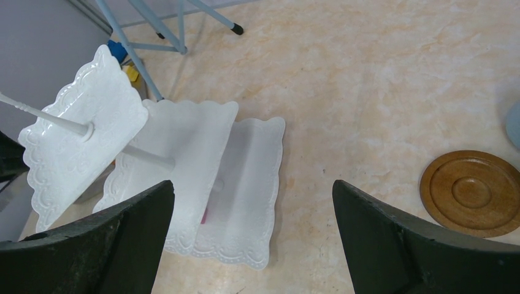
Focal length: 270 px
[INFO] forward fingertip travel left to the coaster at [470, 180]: 4.0 inches.
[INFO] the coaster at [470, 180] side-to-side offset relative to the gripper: Right by 10.7 inches.
